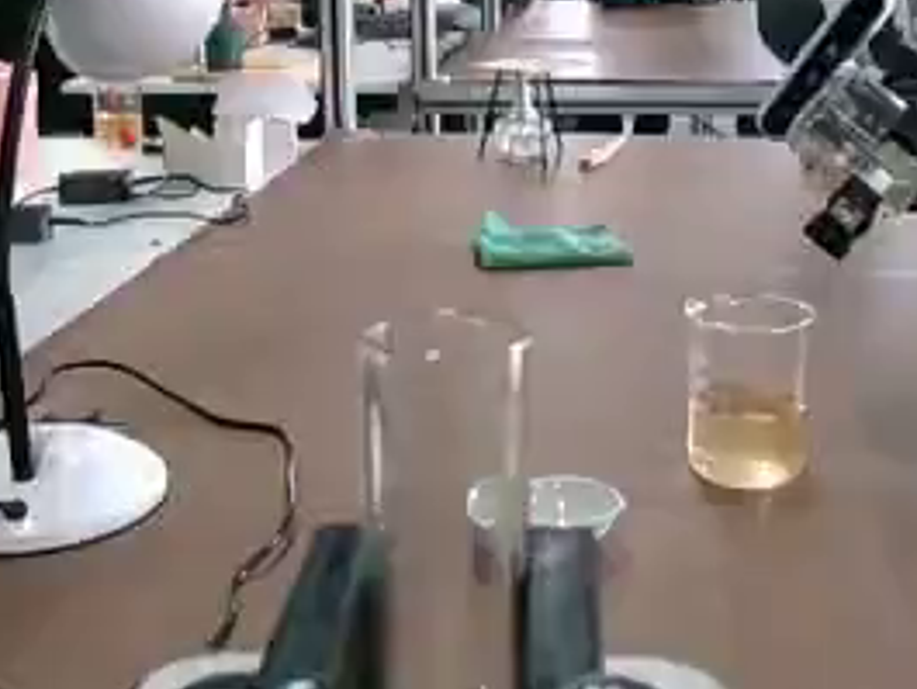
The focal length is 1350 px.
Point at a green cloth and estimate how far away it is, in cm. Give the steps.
Position in the image: (503, 247)
Endpoints: (475, 240), (621, 240)
Size in pixels = 621 - 475 = 146 px
True size ≈ 14.3 cm
Distance from the camera = focal length · true size / size in pixels = 1350 · 14.3 / 146 = 132.2 cm
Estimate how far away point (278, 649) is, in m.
0.121
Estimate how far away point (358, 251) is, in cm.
132.6
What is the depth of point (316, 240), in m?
1.377
